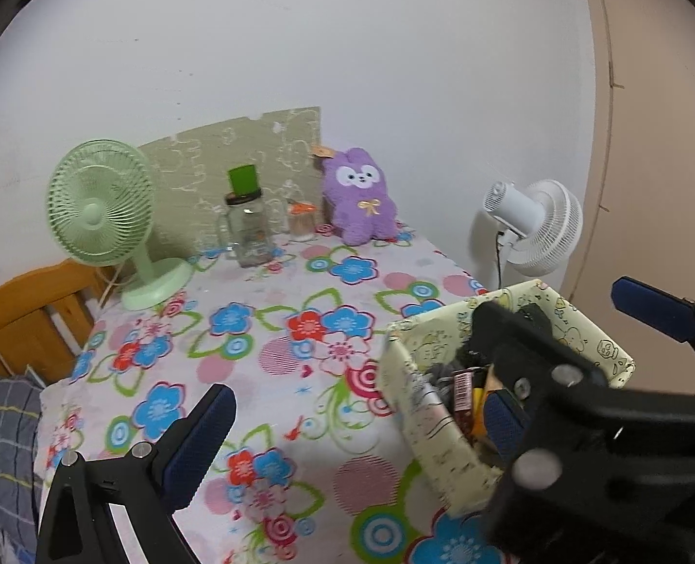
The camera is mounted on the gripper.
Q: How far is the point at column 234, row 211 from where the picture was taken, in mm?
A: 500mm
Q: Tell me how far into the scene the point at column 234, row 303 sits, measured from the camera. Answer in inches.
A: 18.0in
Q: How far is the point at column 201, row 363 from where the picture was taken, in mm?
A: 349mm
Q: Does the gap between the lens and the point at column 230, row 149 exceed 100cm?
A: no
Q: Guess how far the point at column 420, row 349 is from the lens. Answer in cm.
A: 26.0cm
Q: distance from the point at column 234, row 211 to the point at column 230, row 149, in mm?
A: 174mm
